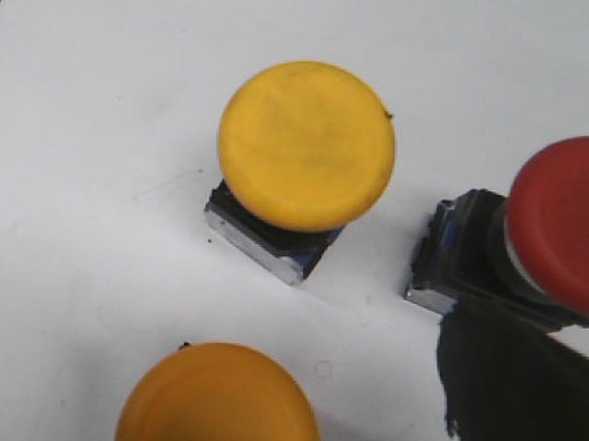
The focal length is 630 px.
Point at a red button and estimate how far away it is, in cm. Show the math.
Pixel: (568, 208)
Opposite edges: (568, 140), (568, 307)
Apparent size = 307 - 140 = 167 px
Physical size ≈ 3.5 cm
Distance from the camera = focal length * physical size / apparent size = 630 * 3.5 / 167 = 13.2 cm
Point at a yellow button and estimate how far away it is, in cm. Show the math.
Pixel: (307, 135)
Opposite edges: (219, 146), (394, 146)
Apparent size = 394 - 219 = 175 px
Physical size ≈ 3.7 cm
Distance from the camera = focal length * physical size / apparent size = 630 * 3.7 / 175 = 13.3 cm
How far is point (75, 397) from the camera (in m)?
0.19
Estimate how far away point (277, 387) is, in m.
0.12
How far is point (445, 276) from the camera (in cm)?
16.9
